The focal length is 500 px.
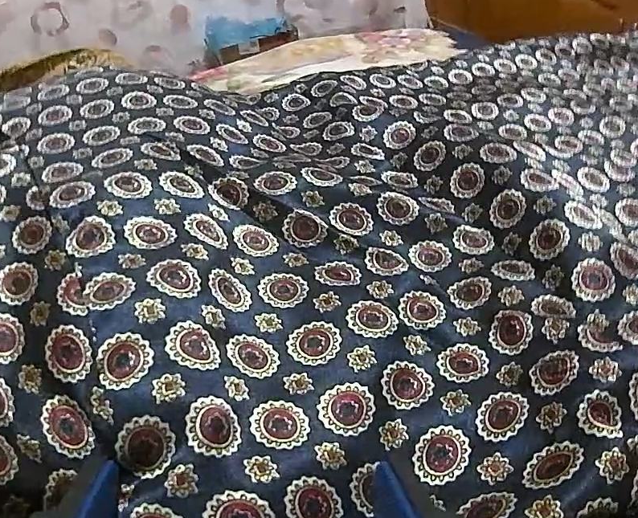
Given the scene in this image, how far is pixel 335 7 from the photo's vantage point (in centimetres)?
196.5

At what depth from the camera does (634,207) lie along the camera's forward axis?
0.615 feet

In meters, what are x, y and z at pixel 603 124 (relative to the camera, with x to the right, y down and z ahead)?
(0.168, -0.084, 0.247)

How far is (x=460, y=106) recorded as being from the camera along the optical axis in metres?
0.264

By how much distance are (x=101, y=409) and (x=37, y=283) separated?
0.051 m

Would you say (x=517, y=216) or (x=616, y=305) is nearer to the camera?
(x=616, y=305)

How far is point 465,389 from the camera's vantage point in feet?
0.451

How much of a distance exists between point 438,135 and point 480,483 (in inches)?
6.53

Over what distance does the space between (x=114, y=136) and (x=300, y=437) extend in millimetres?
153

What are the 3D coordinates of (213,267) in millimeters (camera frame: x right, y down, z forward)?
(-34, 3, 158)

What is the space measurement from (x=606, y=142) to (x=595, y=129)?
0.014 meters

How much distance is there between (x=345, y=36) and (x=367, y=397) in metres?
1.468

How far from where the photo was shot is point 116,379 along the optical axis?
0.390 ft

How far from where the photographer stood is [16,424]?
10.9 centimetres

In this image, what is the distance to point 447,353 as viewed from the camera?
0.483ft

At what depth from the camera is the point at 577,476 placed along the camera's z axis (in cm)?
10.7

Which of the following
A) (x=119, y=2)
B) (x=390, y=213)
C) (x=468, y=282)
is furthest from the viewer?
(x=119, y=2)

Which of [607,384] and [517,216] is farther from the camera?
[517,216]

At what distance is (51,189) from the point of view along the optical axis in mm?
166

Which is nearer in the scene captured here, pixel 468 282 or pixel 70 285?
pixel 70 285

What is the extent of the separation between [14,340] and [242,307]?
71 mm

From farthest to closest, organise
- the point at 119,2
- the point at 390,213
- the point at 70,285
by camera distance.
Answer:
the point at 119,2, the point at 390,213, the point at 70,285

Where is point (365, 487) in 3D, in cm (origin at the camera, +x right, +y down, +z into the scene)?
(1.3, 5.7, 11.6)
